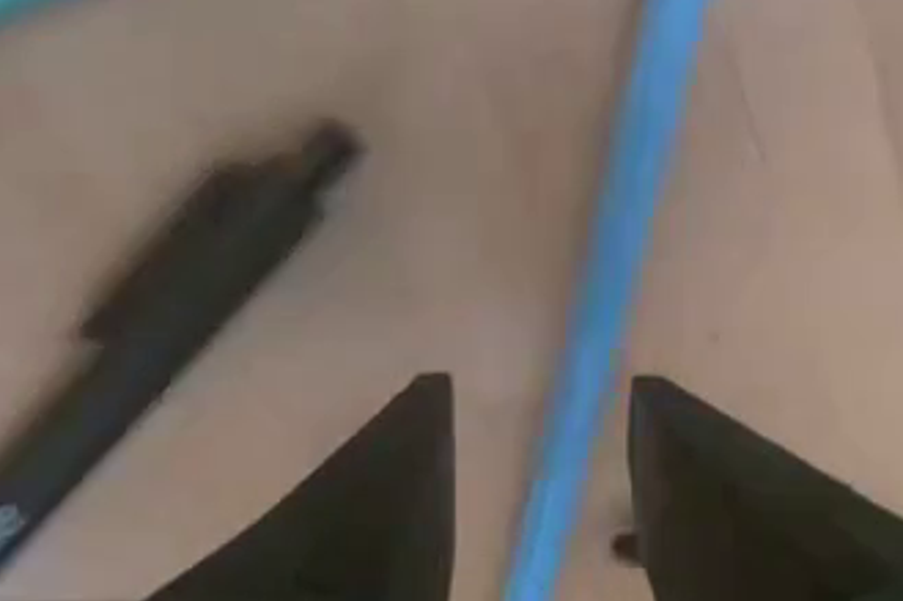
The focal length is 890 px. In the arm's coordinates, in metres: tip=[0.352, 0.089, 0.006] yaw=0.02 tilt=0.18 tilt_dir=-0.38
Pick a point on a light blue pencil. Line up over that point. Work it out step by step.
Light blue pencil: at (629, 215)
Where the gripper would land: (521, 330)
Error right in the image ≈ 0.014 m
Error up in the image ≈ 0.017 m
Image right, in the arm's axes = (cos(yaw), sin(yaw)) = (cos(0.02), sin(0.02)) = (1.000, 0.020)
Image up, in the arm's axes = (-sin(yaw), cos(yaw)) = (-0.020, 1.000)
Move = error right × image right + error up × image up = 0.014 × (1.000, 0.020) + 0.017 × (-0.020, 1.000) = (0.014, 0.017) m
New position = tip + move = (0.352, 0.089) + (0.014, 0.017) = (0.366, 0.106) m
Length of the move = √(0.014² + 0.017²) = 0.022 m
Lined up already (within 0.02 m)? 0.022 ≥ 0.02, so no
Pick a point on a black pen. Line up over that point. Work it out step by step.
Black pen: at (135, 371)
Where the gripper would land: (521, 330)
Error right in the image ≈ -0.053 m
Error up in the image ≈ 0.002 m
Image right, in the arm's axes = (cos(yaw), sin(yaw)) = (cos(0.02), sin(0.02)) = (1.000, 0.020)
Image up, in the arm's axes = (-sin(yaw), cos(yaw)) = (-0.020, 1.000)
Move = error right × image right + error up × image up = -0.053 × (1.000, 0.020) + 0.002 × (-0.020, 1.000) = (-0.053, 0.001) m
New position = tip + move = (0.352, 0.089) + (-0.053, 0.001) = (0.299, 0.090) m
Length of the move = √((-0.053)² + 0.001²) = 0.053 m
Lined up already (within 0.02 m)? 0.053 ≥ 0.02, so no
